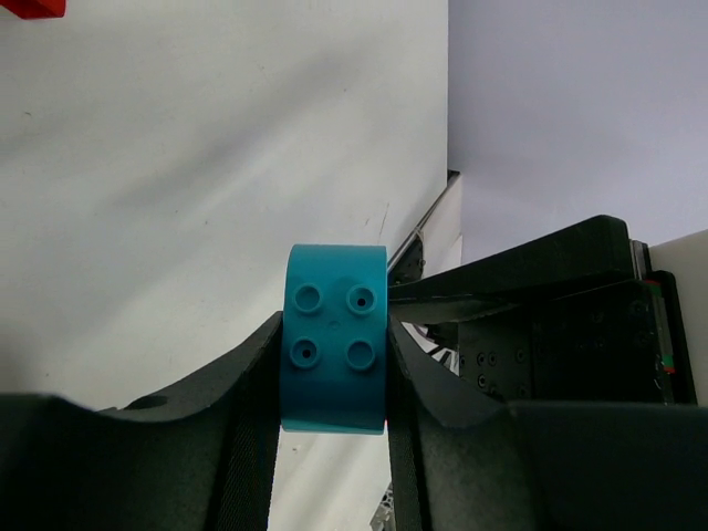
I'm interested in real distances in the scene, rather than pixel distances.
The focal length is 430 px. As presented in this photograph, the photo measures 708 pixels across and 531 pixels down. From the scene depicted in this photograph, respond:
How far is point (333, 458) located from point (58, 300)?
1.527 feet

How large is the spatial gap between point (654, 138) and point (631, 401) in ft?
1.95

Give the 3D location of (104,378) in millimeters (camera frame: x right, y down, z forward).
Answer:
(-151, 67, 261)

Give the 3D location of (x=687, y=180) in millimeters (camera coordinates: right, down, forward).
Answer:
(466, -122, 595)

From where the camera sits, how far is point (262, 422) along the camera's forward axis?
0.10 meters

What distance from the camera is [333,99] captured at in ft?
1.31

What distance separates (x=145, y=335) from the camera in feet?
0.92

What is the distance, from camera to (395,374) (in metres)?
0.10

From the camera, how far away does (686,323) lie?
0.14 m

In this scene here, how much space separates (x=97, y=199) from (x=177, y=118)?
69 mm

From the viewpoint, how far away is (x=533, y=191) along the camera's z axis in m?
0.72

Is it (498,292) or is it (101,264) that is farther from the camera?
(101,264)

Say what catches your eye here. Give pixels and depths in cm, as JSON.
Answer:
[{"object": "rounded teal brick", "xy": [335, 365], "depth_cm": 12.4}]

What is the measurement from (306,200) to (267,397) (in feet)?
1.00

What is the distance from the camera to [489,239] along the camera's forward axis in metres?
0.83

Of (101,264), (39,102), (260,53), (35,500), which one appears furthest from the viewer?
(260,53)

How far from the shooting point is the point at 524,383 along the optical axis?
0.17m

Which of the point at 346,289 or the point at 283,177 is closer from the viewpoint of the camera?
the point at 346,289
